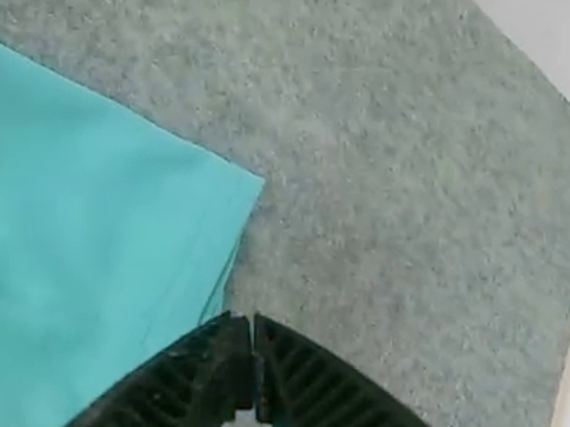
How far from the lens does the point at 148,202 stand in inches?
11.82

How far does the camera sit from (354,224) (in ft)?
1.274

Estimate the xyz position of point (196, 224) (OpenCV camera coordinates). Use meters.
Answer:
(-0.039, 0.005, 0.303)

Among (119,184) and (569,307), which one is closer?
(119,184)

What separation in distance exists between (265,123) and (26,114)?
12.0 cm

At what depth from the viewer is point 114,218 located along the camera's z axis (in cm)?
30.0

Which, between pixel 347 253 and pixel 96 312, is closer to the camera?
pixel 96 312

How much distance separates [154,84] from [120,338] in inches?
4.65

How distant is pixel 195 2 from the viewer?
0.340 m

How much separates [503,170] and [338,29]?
158mm

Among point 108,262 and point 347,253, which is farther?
point 347,253

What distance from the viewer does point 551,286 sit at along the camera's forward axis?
0.487 meters

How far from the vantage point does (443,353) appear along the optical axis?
1.384ft

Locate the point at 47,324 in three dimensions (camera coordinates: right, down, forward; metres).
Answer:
(-0.098, 0.046, 0.286)

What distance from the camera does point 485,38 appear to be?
46.3 cm

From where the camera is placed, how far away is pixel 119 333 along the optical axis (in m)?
0.289

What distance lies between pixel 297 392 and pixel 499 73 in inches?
16.03

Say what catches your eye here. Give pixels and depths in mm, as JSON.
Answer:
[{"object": "teal shirt", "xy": [0, 234], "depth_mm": 281}]
